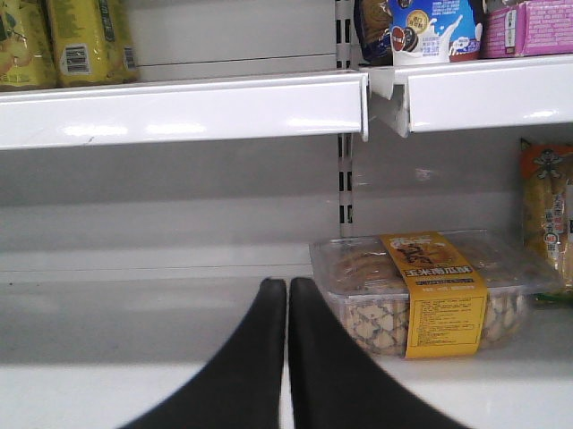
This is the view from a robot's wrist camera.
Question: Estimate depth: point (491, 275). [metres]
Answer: 0.439

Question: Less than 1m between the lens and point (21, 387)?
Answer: yes

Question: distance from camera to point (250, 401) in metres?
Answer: 0.065

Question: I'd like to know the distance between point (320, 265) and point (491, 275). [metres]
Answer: 0.176

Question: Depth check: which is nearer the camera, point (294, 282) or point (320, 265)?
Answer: point (294, 282)

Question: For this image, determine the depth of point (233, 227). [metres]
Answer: 0.650

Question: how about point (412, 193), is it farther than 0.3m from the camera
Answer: yes

